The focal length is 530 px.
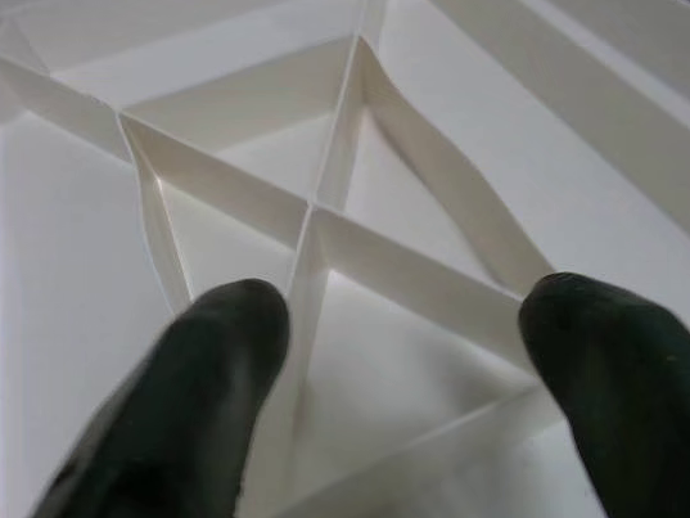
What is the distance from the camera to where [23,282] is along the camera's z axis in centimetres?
17.5

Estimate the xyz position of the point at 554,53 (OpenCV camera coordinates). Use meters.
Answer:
(0.083, -0.081, 0.204)

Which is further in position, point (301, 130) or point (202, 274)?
point (301, 130)

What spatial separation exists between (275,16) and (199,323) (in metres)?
0.219

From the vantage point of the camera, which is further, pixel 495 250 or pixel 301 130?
pixel 301 130

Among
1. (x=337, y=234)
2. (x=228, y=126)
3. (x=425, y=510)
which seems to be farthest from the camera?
(x=228, y=126)

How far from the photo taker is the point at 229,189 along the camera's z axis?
6.98 inches

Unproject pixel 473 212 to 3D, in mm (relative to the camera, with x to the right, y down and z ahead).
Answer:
(41, -15, 165)

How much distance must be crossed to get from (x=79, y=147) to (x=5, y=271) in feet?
0.202

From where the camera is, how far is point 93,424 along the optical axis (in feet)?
0.204

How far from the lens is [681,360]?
61 mm

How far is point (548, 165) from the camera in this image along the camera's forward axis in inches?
7.28

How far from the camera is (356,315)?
0.511 ft

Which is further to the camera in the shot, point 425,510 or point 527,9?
point 527,9

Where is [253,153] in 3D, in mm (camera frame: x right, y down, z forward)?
(-35, -41, 206)

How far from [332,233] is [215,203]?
2.04 inches

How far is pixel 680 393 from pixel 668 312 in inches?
0.59

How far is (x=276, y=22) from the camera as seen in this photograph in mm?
251

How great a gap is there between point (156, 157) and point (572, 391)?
16.0 centimetres

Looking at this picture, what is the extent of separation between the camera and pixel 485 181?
0.512ft

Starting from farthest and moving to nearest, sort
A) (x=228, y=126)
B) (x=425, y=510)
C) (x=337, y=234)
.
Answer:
(x=228, y=126) > (x=337, y=234) > (x=425, y=510)

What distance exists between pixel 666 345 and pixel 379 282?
97 millimetres

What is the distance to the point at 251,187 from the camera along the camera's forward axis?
0.170m
